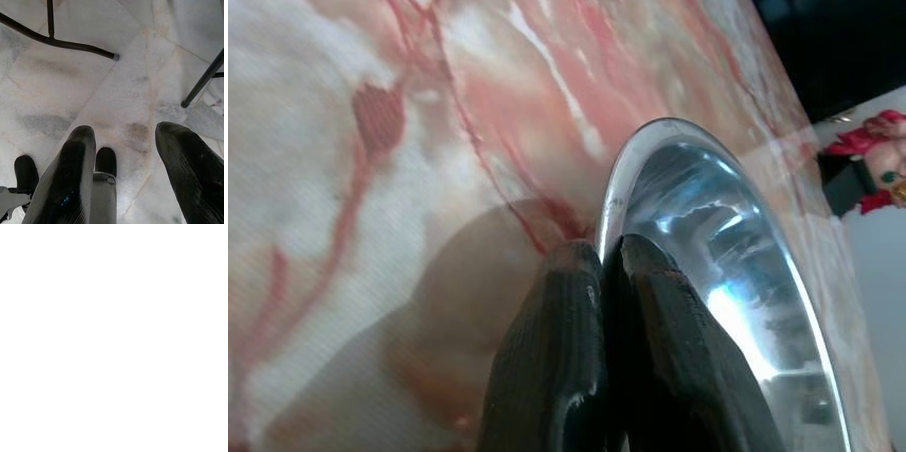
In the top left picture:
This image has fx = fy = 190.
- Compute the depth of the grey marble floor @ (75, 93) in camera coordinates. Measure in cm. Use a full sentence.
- The grey marble floor @ (75, 93) has a depth from the camera of 67.8 centimeters.
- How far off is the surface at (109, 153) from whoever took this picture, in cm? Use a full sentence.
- In this image, the depth of the surface at (109, 153) is roughly 63.4 centimeters.
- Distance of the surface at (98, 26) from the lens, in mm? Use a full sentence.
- The camera sees the surface at (98, 26) at a depth of 711 millimeters.
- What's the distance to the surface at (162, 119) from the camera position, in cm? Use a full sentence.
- The range from the camera to the surface at (162, 119) is 65.4 centimeters.
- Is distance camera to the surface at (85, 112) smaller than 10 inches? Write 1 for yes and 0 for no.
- 0
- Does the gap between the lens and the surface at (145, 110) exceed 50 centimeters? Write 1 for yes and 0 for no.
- 1
